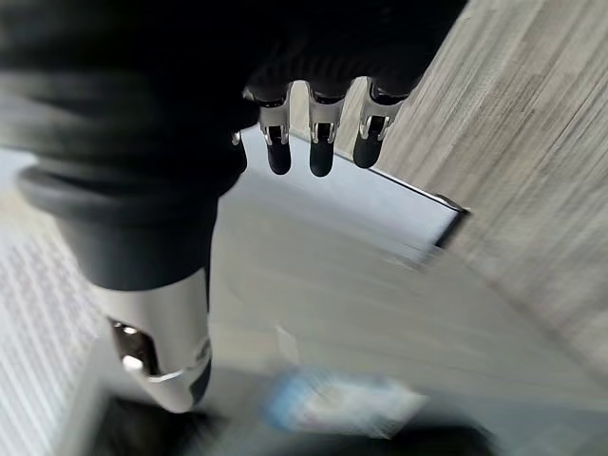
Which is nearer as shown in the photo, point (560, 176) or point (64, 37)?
point (64, 37)

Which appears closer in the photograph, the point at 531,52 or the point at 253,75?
the point at 253,75

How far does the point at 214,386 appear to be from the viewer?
0.21 metres

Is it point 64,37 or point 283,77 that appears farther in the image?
point 283,77

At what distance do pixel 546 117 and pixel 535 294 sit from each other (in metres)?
0.43

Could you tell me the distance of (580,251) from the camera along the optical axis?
0.61 metres

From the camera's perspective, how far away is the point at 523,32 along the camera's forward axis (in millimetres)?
799

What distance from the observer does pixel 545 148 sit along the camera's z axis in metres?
0.71

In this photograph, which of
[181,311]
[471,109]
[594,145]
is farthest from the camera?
[471,109]

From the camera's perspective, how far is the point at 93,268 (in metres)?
0.06

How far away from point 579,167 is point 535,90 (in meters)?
0.24

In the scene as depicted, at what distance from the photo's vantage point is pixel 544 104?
0.73m

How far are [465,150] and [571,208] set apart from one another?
0.31 metres

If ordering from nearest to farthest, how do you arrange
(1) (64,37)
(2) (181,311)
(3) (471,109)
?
(1) (64,37) → (2) (181,311) → (3) (471,109)

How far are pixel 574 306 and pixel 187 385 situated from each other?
31.34 inches

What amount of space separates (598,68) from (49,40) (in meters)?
1.01

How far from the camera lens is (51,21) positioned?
0.04 metres

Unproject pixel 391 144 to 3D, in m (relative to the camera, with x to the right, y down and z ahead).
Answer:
(0.375, -0.359, 1.101)

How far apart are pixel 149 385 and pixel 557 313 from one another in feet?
2.65

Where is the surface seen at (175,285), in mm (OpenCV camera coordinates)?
(-24, 9, 63)

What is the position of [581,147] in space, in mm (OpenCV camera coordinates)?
(644, -209, 655)

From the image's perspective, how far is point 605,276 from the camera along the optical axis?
56.8cm

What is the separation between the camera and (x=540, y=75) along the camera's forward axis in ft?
2.45
